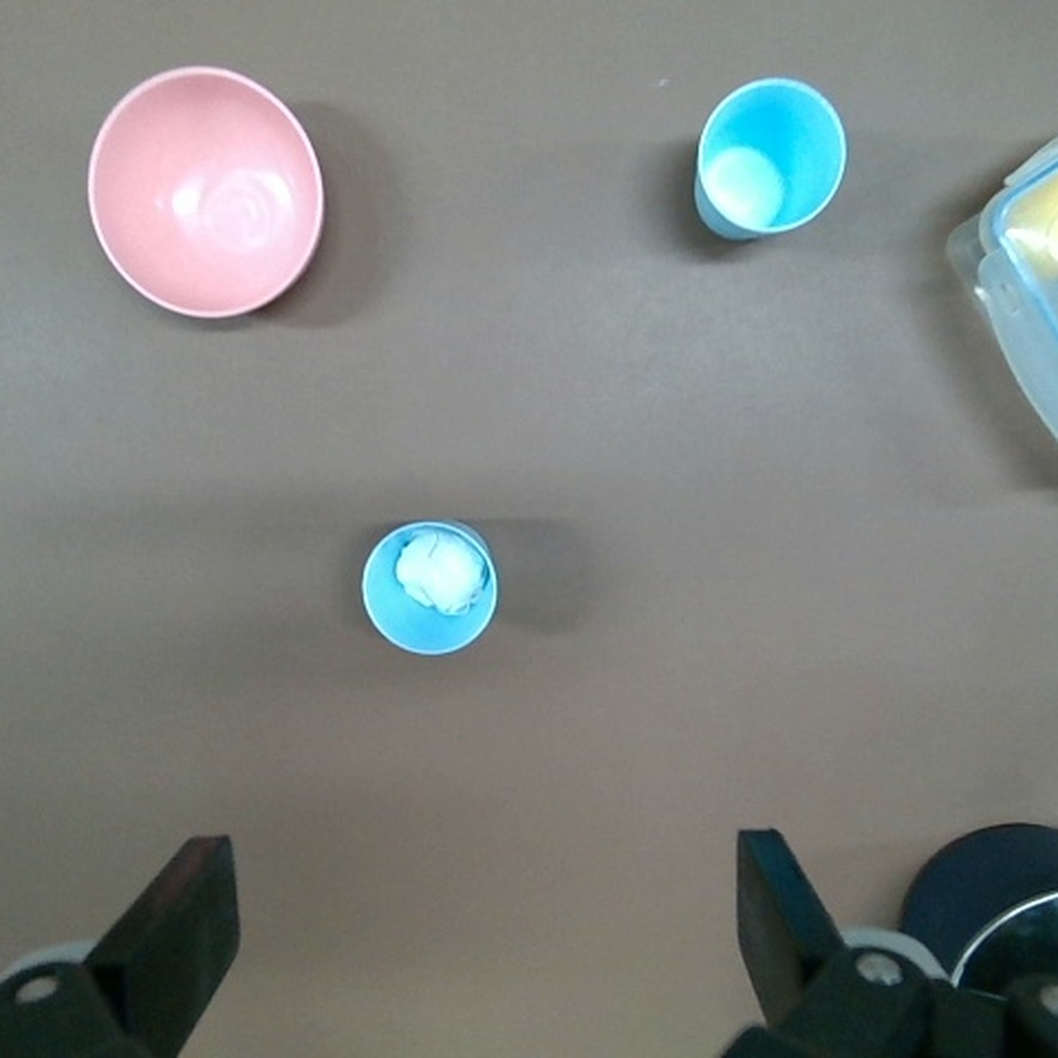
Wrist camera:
> Quick check: width of the pink bowl, in inches? Digits only.
5.2
> Camera distance of the pink bowl, in inches? Digits only.
20.2
